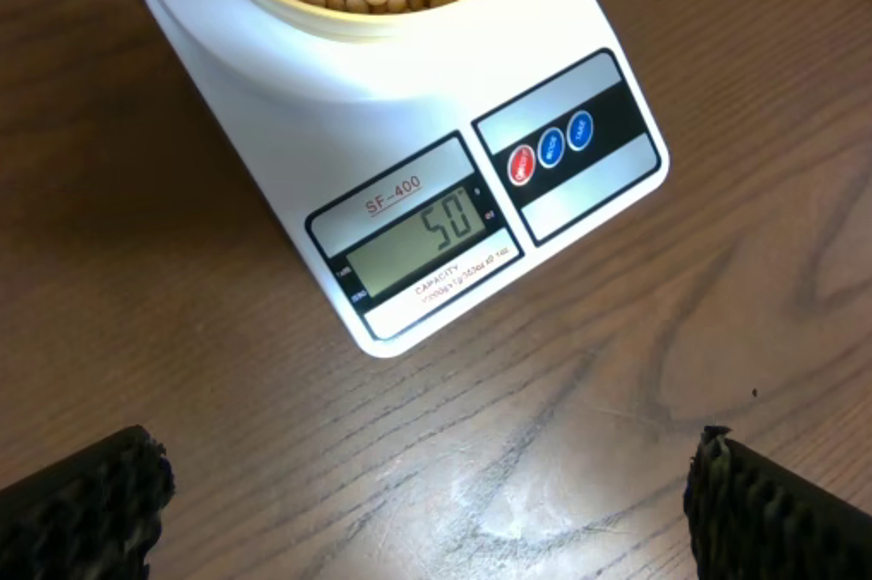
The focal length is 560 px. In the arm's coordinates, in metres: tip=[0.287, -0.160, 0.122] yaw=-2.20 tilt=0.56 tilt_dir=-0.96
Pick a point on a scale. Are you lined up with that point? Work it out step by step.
Scale: pixel (447, 118)
Where the gripper would land: (368, 378)
Gap right in the picture ≈ 0.026 m
Gap up in the picture ≈ 0.099 m
Picture right, in the arm's axes = (cos(yaw), sin(yaw)) = (cos(-2.20), sin(-2.20)) = (-0.589, -0.808)
Picture up, in the arm's axes = (-sin(yaw), cos(yaw)) = (0.808, -0.589)
Move = gap right * picture right + gap up * picture up = 0.026 * (-0.589, -0.808) + 0.099 * (0.808, -0.589) = (0.065, -0.079) m
New position = tip + move = (0.287, -0.160) + (0.065, -0.079) = (0.352, -0.239) m
Distance to move = sqrt(0.065^2 + (-0.079)^2) = 0.102 m
Lined up (within 0.02 m)? 0.102 >= 0.02, so no
